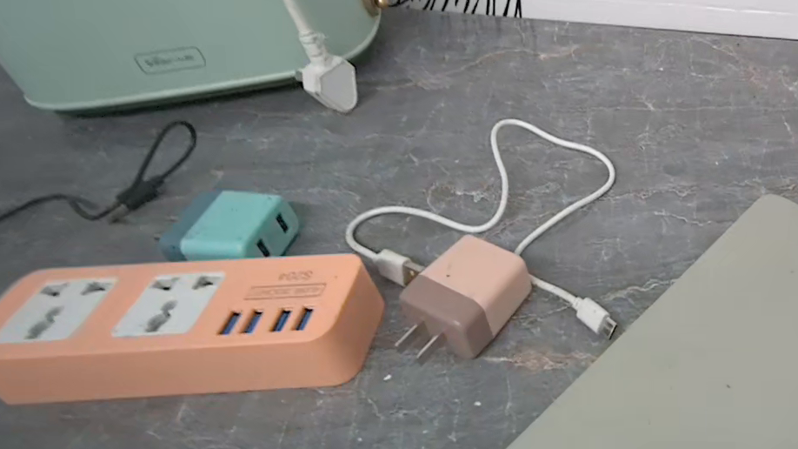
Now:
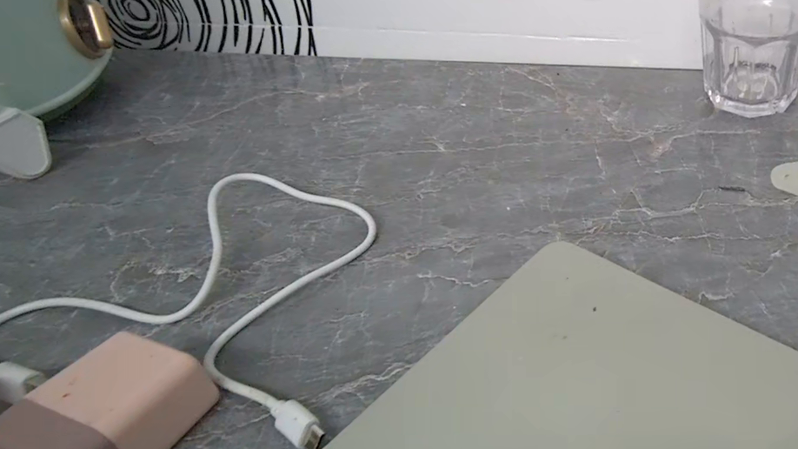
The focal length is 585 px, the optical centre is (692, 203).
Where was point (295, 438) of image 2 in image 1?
[594, 326]
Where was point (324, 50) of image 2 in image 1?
[530, 12]
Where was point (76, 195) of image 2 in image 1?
[380, 127]
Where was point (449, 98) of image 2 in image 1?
[648, 62]
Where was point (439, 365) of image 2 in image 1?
[694, 283]
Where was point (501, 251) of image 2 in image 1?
[717, 198]
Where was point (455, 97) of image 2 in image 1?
[653, 61]
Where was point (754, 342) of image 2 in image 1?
out of view
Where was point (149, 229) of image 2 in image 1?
[441, 158]
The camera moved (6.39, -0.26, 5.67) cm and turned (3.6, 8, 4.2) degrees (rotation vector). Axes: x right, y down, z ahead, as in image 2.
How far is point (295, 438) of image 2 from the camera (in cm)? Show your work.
In image 1: (594, 326)
Lens distortion: small, but non-square pixels can throw off triangulation
Estimated depth ≈ 21.2 cm
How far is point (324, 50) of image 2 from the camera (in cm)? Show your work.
In image 1: (530, 12)
Lens distortion: small, but non-square pixels can throw off triangulation
Estimated depth ≈ 50.4 cm
